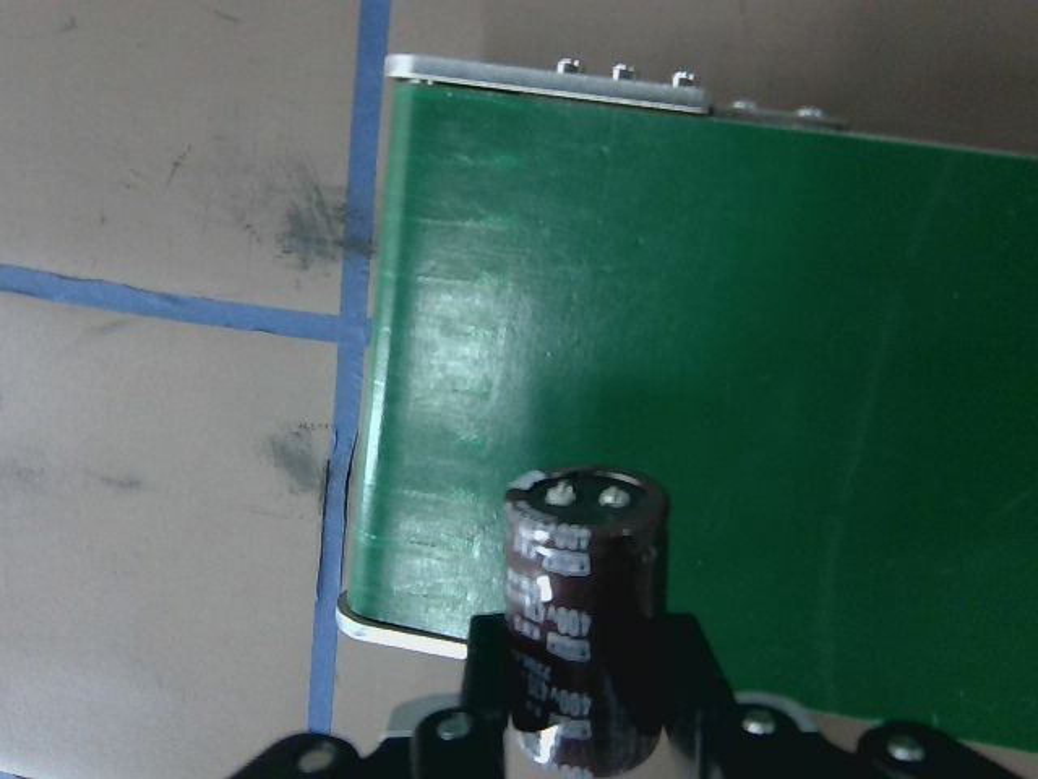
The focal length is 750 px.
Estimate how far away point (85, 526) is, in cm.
31.0
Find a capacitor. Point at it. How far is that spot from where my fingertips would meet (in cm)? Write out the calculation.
Where the fingertips would meet: at (581, 661), depth ≈ 16.0 cm
Capacitor: at (586, 576), depth ≈ 13.0 cm
Ahead = object depth − fingertip depth = 13.0 − 16.0 = -3.0 cm
Right of the fingertips ≈ -0.1 cm
Down from the fingertips ≈ -2.6 cm
Distance = √(ahead² + right² + down²) = √((-3.0)² + (-0.1)² + (-2.6)²) = 4.0 cm
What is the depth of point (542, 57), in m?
0.248
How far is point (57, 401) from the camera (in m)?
0.300
